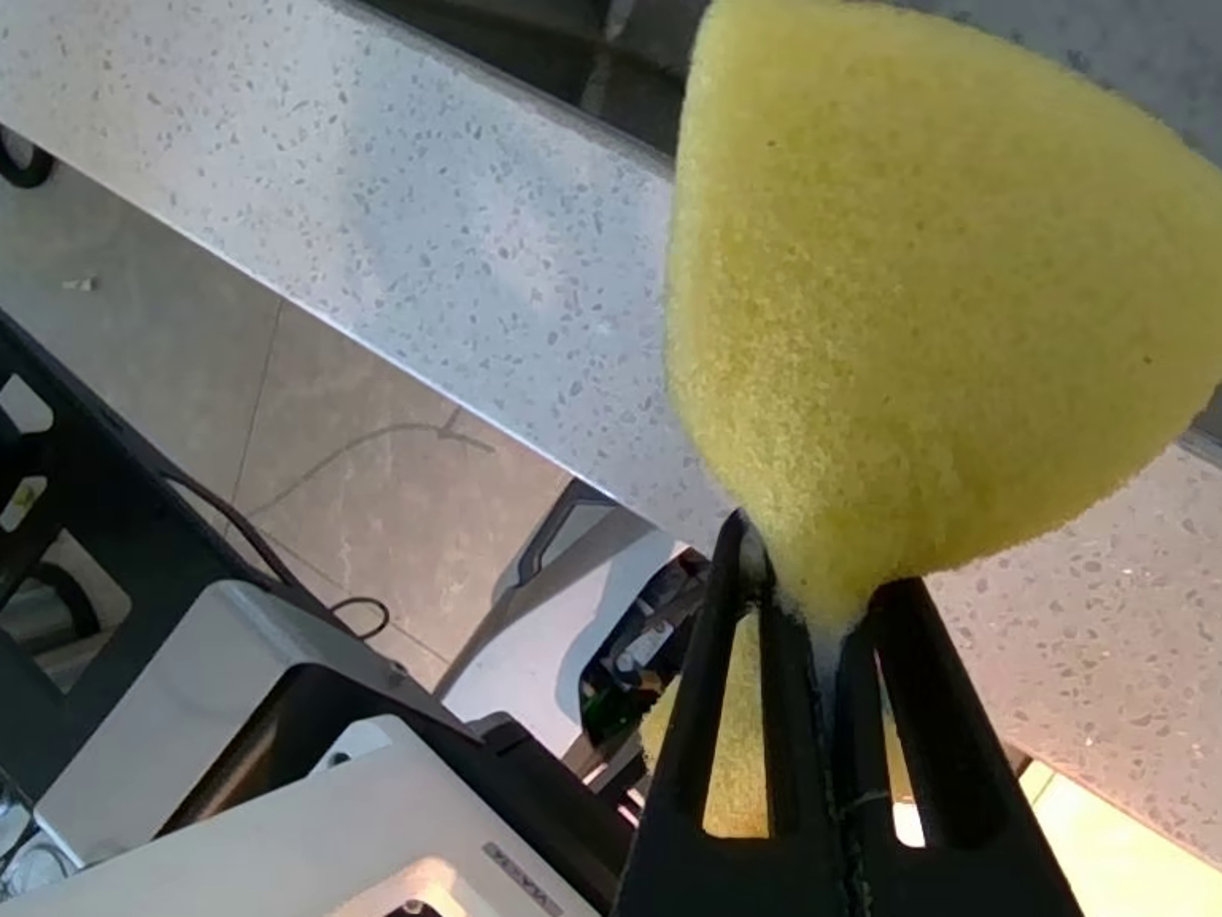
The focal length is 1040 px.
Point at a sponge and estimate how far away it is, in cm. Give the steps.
Location: (946, 302)
Edges: (680, 421), (1116, 96)
Size in pixels = sqrt((1116 - 680)^2 + (421 - 96)^2) = 544 px
Real size ≈ 4.9 cm
Distance from the camera = focal length * real size / size in pixels = 1040 * 4.9 / 544 = 9.4 cm
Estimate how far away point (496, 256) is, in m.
0.332
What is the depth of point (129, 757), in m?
0.447
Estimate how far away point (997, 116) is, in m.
0.087
